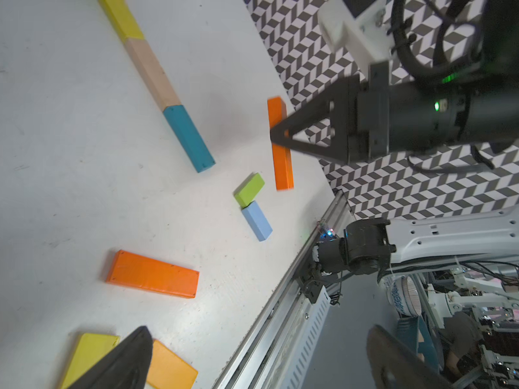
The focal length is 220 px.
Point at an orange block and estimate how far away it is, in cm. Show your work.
Position in the image: (139, 272)
Opposite edges: (112, 266), (197, 284)
Size in pixels = √((197 - 112)² + (284 - 266)²) = 87 px
True size ≈ 9.1 cm
Depth = focal length × true size / size in pixels = 220 × 9.1 / 87 = 23.0 cm
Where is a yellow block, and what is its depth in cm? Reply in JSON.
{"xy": [96, 345], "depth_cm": 18.0}
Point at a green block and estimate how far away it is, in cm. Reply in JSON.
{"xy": [245, 195], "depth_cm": 36.7}
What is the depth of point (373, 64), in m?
0.164
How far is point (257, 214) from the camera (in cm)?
37.0
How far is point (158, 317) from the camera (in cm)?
22.9
